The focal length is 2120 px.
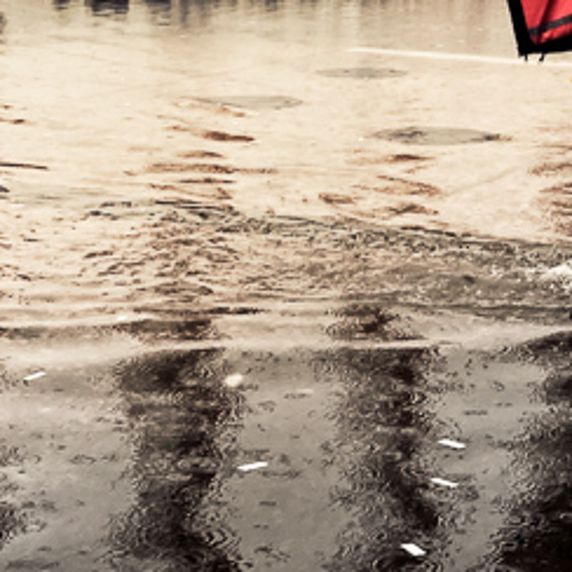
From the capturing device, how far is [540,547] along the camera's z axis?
15.9 feet

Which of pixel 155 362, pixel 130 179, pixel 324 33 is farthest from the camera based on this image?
pixel 324 33

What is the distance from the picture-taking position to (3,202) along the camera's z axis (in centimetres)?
970

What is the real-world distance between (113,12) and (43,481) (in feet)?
54.6

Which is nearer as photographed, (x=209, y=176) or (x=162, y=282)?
(x=162, y=282)

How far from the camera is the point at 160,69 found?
15.8 meters

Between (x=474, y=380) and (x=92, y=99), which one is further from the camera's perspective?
(x=92, y=99)

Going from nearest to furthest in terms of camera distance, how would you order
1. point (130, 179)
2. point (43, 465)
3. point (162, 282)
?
point (43, 465), point (162, 282), point (130, 179)

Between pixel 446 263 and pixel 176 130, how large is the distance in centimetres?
417

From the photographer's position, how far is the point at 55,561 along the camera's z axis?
4.72 metres

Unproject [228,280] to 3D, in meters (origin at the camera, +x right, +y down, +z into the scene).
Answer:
(-0.22, -0.02, 8.02)

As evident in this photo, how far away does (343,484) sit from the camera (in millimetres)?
5333

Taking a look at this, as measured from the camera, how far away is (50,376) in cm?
649

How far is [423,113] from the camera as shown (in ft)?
43.6

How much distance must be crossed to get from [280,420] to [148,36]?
43.1 ft

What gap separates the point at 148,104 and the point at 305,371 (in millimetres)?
7205

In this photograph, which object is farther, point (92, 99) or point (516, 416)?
point (92, 99)

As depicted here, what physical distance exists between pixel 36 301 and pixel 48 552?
9.59ft

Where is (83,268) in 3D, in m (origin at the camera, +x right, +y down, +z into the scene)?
(-0.79, -0.07, 8.25)

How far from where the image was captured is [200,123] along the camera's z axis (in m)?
12.6

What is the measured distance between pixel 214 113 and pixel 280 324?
5.99 meters

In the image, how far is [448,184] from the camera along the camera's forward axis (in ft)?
34.4

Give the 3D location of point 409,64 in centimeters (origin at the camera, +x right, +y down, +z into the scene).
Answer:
(96, -172, 1648)
